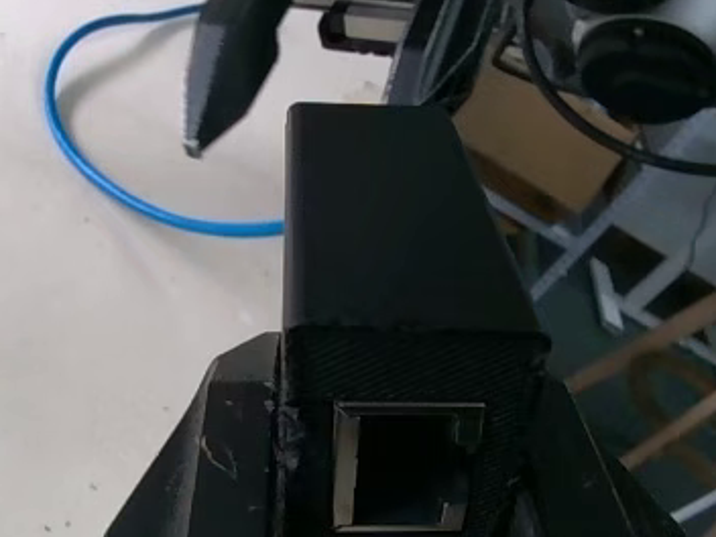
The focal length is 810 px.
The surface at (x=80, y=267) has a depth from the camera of 28.7 cm.
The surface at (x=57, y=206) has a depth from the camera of 30.2 cm.
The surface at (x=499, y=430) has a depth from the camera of 6.9 cm.
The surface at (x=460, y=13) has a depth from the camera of 19.4 cm.
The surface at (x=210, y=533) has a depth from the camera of 6.1 cm.
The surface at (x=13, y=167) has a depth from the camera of 30.3 cm.
